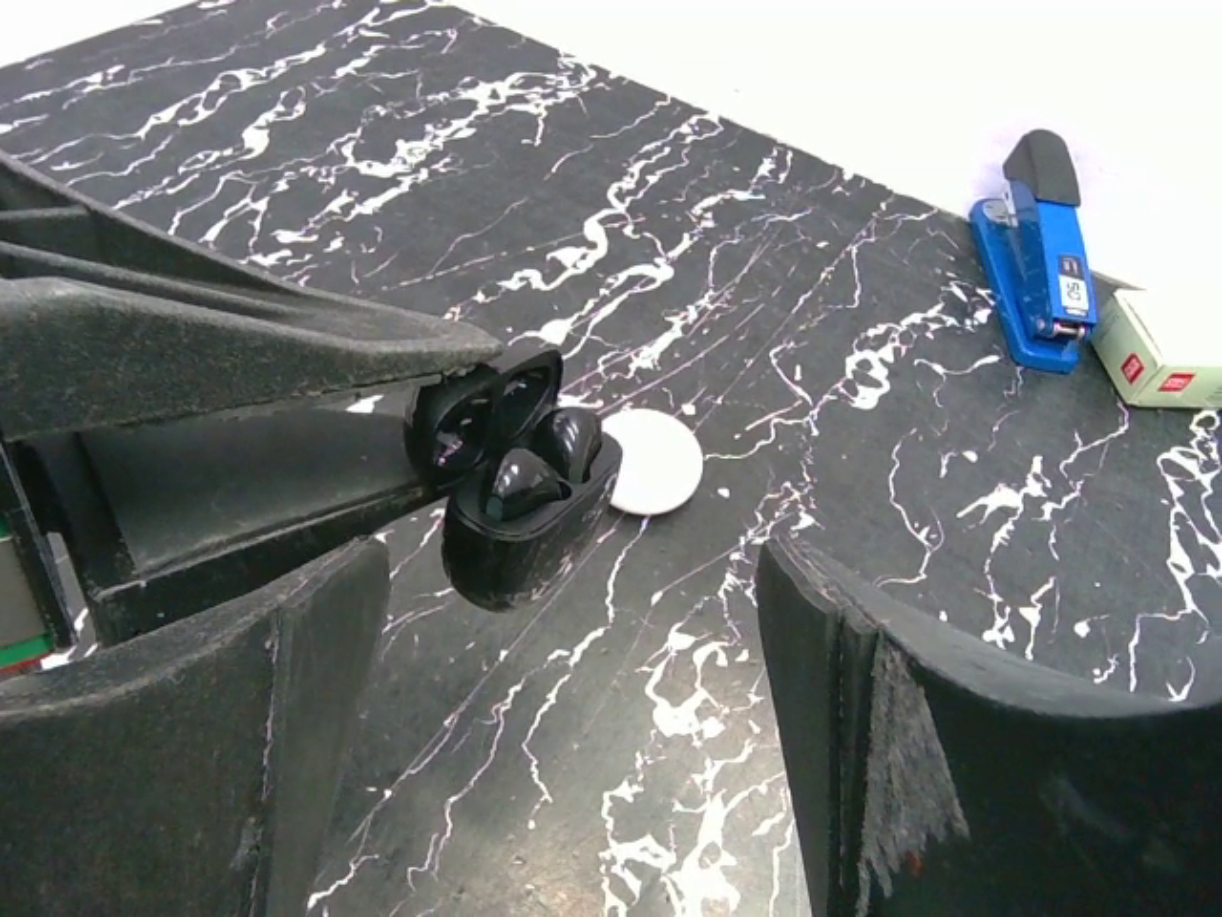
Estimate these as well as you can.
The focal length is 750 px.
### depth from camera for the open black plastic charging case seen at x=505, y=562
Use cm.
Approximately 14.1 cm.

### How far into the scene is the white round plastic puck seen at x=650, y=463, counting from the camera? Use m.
The white round plastic puck seen at x=650, y=463 sits about 0.313 m away.

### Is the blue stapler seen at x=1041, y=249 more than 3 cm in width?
Yes.

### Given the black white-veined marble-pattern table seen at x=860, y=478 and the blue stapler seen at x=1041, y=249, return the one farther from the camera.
The blue stapler is farther.

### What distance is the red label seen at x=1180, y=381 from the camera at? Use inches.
Maybe 14.6 in.

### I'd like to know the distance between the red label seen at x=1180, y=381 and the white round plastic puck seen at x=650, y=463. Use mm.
Somewhere around 277 mm.

